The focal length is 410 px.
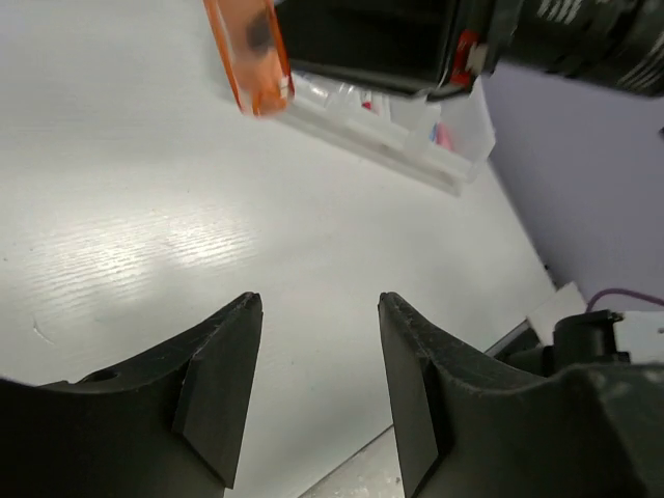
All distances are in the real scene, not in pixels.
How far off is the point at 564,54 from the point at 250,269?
27.6 cm

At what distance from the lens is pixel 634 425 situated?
3.1cm

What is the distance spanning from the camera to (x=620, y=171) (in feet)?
2.023

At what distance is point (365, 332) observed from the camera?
0.409 meters

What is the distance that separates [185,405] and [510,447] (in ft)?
0.184

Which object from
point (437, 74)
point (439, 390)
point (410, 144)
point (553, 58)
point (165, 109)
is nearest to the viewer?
point (439, 390)

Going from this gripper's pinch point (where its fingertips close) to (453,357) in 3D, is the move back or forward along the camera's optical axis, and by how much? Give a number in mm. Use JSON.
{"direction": "back", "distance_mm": 65}

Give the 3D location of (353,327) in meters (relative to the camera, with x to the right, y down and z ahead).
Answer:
(0.018, 0.072, 0.403)

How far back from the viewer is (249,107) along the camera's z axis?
0.143 meters

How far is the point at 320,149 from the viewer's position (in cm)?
47.3

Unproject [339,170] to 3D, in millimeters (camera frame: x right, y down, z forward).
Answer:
(6, -99, 478)

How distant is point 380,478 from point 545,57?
338 millimetres

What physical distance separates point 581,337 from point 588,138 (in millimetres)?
383

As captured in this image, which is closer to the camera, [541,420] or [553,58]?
[541,420]

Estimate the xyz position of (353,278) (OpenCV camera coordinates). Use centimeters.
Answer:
(1.9, 2.5, 42.7)

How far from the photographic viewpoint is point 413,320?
4.34 inches

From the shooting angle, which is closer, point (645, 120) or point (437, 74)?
point (437, 74)

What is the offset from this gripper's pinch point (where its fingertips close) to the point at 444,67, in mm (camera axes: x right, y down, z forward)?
(50, -91, 12)

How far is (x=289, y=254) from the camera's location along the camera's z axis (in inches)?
15.47

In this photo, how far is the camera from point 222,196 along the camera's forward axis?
14.76 inches

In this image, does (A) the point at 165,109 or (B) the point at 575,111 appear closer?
(A) the point at 165,109

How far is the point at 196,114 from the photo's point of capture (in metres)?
0.393

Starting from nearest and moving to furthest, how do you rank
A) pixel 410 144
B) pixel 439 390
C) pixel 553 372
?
1. pixel 439 390
2. pixel 553 372
3. pixel 410 144

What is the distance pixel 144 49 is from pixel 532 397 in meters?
0.454

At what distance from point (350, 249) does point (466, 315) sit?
0.598ft

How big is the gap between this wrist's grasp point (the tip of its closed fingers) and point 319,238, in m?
0.274

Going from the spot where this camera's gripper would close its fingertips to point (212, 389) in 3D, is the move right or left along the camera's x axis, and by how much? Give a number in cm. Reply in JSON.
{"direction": "left", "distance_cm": 2.2}
